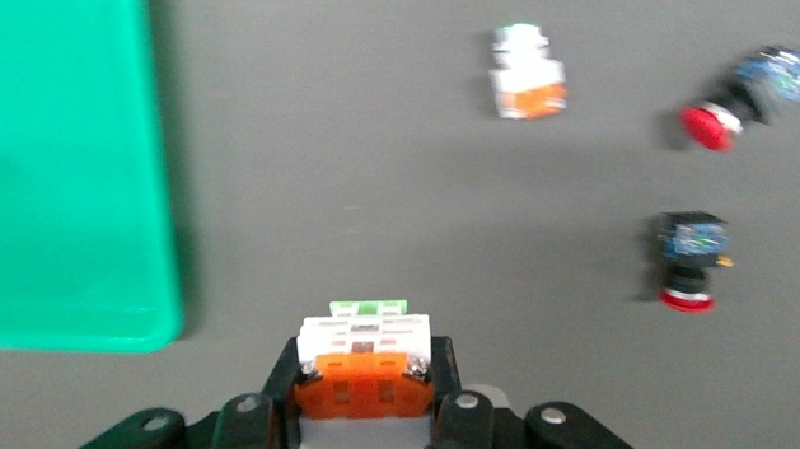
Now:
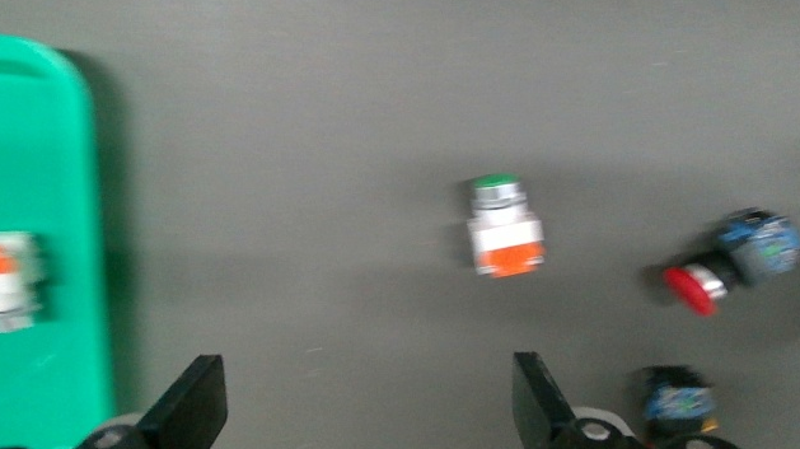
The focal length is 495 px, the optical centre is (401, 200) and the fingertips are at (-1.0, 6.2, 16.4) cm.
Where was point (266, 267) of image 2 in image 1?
[306, 128]
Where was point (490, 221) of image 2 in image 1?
[512, 64]
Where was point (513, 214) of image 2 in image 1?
[535, 56]
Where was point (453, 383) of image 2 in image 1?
[480, 235]
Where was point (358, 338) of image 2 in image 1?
[391, 194]
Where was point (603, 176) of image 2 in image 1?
[621, 19]
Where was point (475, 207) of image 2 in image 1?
[496, 51]
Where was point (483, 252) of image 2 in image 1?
[506, 93]
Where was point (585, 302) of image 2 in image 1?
[605, 147]
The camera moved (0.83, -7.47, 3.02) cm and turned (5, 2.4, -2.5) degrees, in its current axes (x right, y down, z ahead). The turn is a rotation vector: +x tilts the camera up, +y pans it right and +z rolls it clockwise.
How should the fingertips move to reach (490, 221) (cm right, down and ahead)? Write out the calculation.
In image 1: (512, 64)
Lens distortion: small
Corrected for the turn = (512, 64) rotated by (-5, -2.4, 2.5) degrees = (493, 115)
Shift in y = 115 - 221 = -106 px
Pixels from centre = 115 - 200 = -85 px
Depth = (focal length * move down - pixels from centre * move ahead) / shift = (495 * (-7.47) - (-85) * 3.02) / (-106) = (-3697.65 - (-256.7)) / (-106) = -3440.95 / (-106) = 32.5 cm
Right of the camera = (x - centre x) * depth / focal length = (490 - 401) * 32.5 / 495 = 5.8 cm
Down from the camera = (y - centre y) * depth / focal length = (221 - 200) * 32.5 / 495 = 1.4 cm
Offset = (right, down, depth) - fingertips = (5.8, 1.4, 32.5) - (-1.0, 6.2, 16.4) = (6.8, -4.8, 16.1) cm
Would the fingertips close on that exact spot? no
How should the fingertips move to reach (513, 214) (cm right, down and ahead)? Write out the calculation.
In image 1: (535, 56)
Lens distortion: small
Corrected for the turn = (535, 56) rotated by (-5, -2.4, 2.5) degrees = (515, 108)
Shift in y = 108 - 214 = -106 px
Pixels from centre = 108 - 200 = -92 px
Depth = (focal length * move down - pixels from centre * move ahead) / shift = (495 * (-7.47) - (-92) * 3.02) / (-106) = (-3697.65 - (-277.84)) / (-106) = -3419.81 / (-106) = 32.3 cm
Right of the camera = (x - centre x) * depth / focal length = (513 - 401) * 32.3 / 495 = 7.3 cm
Down from the camera = (y - centre y) * depth / focal length = (214 - 200) * 32.3 / 495 = 0.9 cm
Offset = (right, down, depth) - fingertips = (7.3, 0.9, 32.3) - (-1.0, 6.2, 16.4) = (8.3, -5.3, 15.9) cm
Would the fingertips close on that exact spot? no
